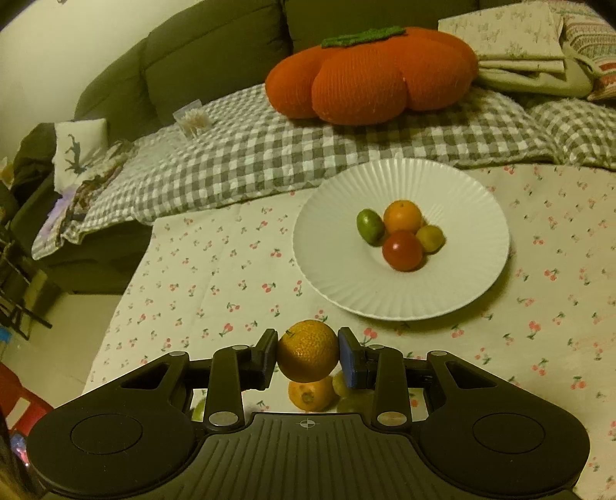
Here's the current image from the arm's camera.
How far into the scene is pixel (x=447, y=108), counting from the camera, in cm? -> 34.7 centimeters
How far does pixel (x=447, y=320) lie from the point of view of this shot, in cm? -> 22.5 centimeters
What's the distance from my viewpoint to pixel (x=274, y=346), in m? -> 0.125 meters
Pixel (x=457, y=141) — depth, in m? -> 0.323 meters
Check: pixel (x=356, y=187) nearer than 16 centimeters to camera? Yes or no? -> no
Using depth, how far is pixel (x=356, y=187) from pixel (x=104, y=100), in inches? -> 49.3 inches
